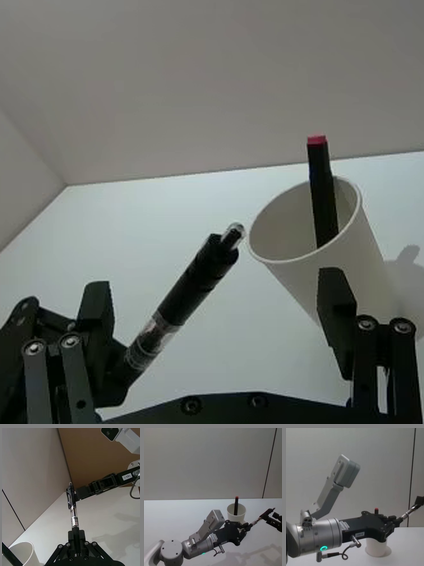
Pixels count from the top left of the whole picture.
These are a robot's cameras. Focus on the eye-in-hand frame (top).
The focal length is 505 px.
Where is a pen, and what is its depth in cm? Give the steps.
Pixel: (184, 298)
Edge pixels: (168, 293), (193, 311)
Apparent size = √((193 - 168)² + (311 - 293)²) = 31 px
Real size ≈ 1.1 cm
Distance = focal length × real size / apparent size = 505 × 1.1 / 31 = 17.9 cm
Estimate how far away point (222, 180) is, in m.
0.716
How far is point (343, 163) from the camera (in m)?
0.601
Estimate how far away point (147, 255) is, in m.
0.666
